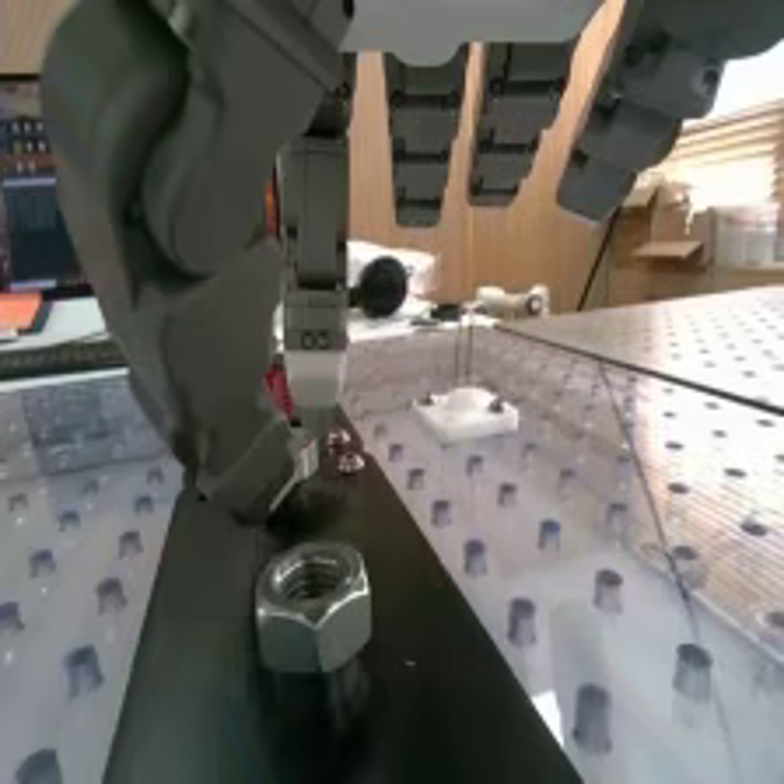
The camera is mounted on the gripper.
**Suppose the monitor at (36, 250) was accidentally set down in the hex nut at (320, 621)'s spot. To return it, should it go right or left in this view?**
left

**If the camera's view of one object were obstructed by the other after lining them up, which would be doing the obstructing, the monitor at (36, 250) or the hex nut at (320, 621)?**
the hex nut

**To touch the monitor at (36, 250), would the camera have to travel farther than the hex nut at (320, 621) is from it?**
yes

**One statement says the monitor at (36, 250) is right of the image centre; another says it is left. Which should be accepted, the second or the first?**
the second

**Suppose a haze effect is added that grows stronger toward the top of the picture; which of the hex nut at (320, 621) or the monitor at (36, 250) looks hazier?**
the monitor

